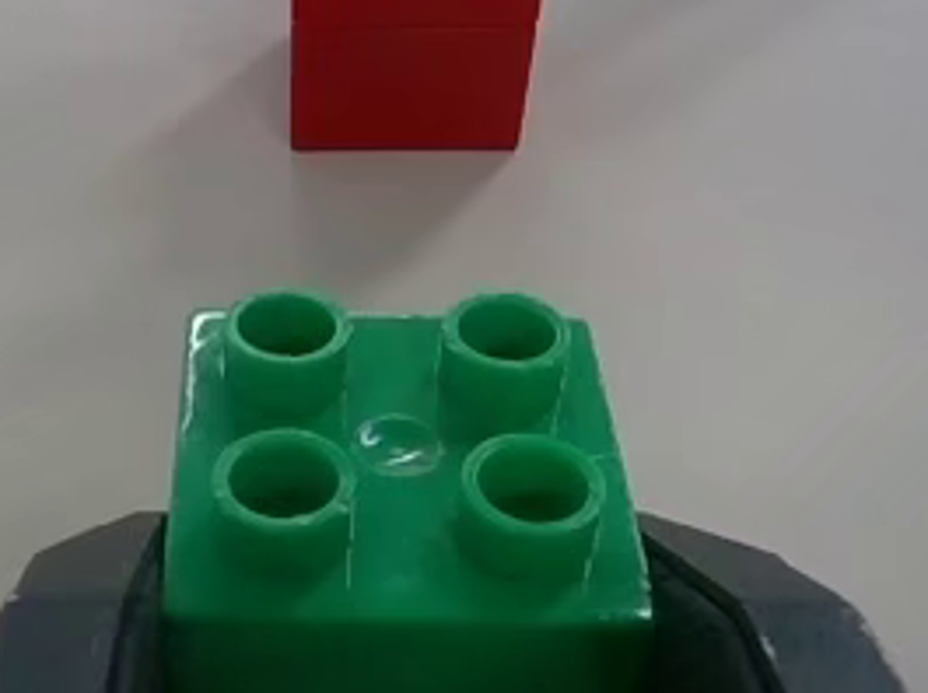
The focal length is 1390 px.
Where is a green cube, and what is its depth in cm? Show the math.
Position in the image: (404, 540)
Opposite edges: (166, 607), (646, 607)
Apparent size = 646 - 166 = 480 px
Physical size ≈ 2.9 cm
Distance = focal length × physical size / apparent size = 1390 × 2.9 / 480 = 8.4 cm
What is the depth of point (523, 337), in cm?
9.9
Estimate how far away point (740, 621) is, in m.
0.08
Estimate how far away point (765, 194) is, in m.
0.17
